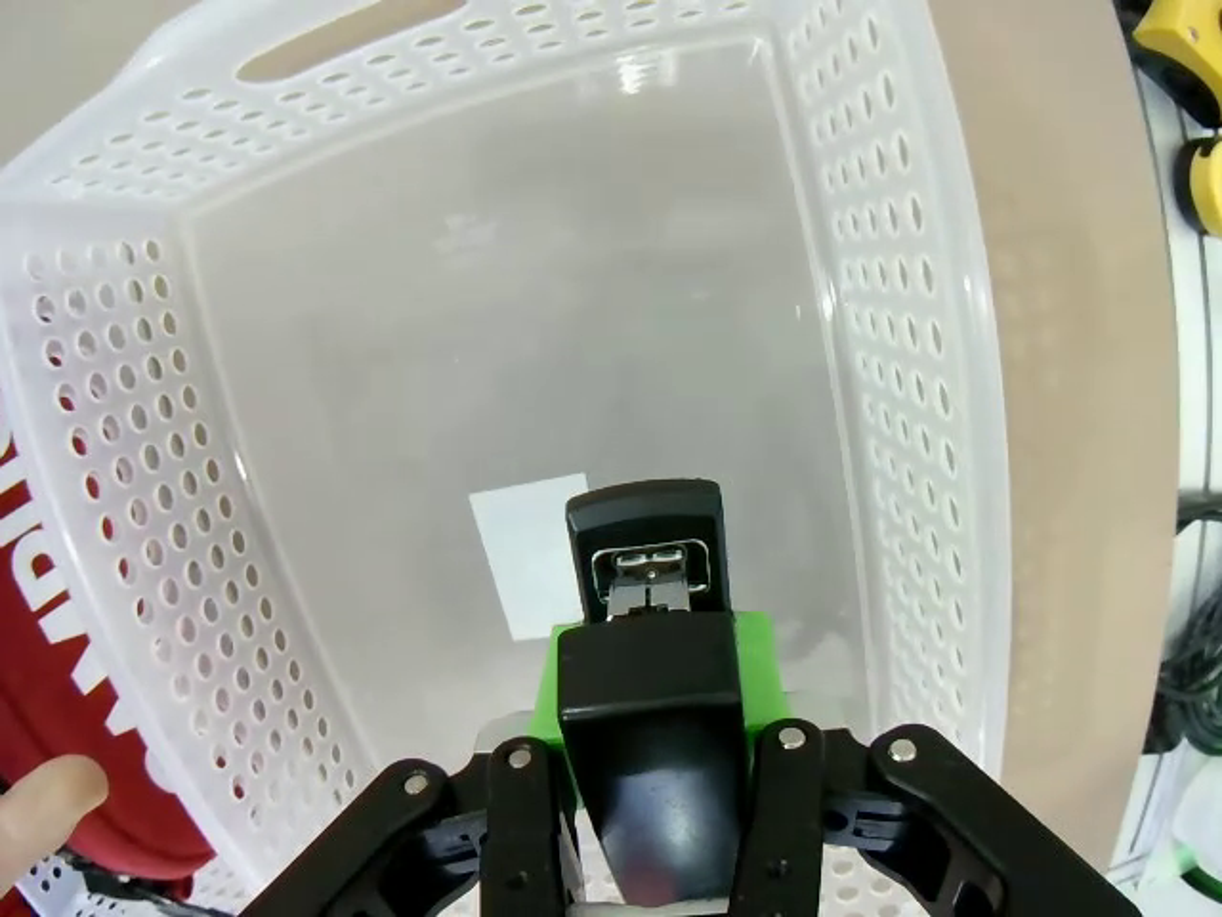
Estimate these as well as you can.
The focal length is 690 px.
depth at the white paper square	202mm
